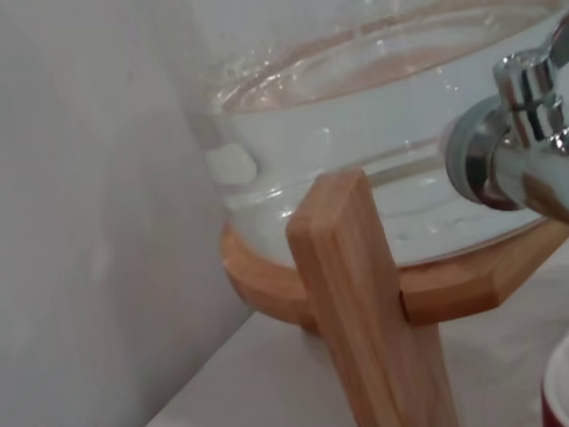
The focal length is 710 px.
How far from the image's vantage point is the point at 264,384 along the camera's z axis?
35.9 centimetres

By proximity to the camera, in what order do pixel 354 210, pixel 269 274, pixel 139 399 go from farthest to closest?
pixel 139 399 > pixel 269 274 > pixel 354 210

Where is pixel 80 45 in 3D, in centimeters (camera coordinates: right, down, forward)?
(-9.7, -8.0, 33.7)

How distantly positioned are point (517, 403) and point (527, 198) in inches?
5.66

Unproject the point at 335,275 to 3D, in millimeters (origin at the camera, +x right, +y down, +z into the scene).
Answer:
(13, 16, 179)

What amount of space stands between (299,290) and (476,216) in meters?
0.059

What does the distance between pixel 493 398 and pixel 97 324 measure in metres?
0.187

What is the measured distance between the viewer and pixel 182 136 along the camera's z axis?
391mm

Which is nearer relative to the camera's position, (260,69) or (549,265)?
(260,69)

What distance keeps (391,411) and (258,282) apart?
66mm

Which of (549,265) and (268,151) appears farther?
(549,265)

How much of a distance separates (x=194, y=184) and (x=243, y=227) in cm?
15.3

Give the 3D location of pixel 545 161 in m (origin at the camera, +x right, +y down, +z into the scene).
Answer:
(0.063, -0.013, 0.175)

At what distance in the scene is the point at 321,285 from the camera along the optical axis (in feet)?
0.595

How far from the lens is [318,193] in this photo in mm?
191

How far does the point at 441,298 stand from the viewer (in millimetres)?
206

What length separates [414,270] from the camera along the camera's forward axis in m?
0.215

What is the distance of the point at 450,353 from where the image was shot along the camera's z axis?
1.105 feet

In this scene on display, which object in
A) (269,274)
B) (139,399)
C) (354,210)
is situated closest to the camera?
(354,210)

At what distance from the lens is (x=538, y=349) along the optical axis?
0.321 meters

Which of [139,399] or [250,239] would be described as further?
[139,399]

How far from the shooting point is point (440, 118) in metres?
0.198
